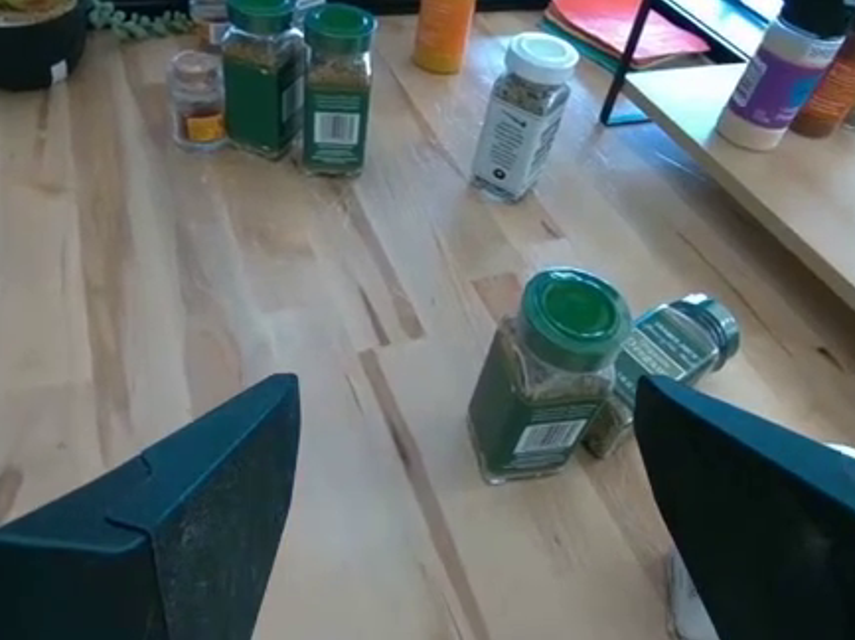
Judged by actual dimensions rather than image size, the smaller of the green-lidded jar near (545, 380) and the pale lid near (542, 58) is the pale lid.
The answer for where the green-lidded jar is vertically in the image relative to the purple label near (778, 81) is down.
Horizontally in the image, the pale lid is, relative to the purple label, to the left.
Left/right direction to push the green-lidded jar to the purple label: right.
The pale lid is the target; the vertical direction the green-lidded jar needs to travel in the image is up.
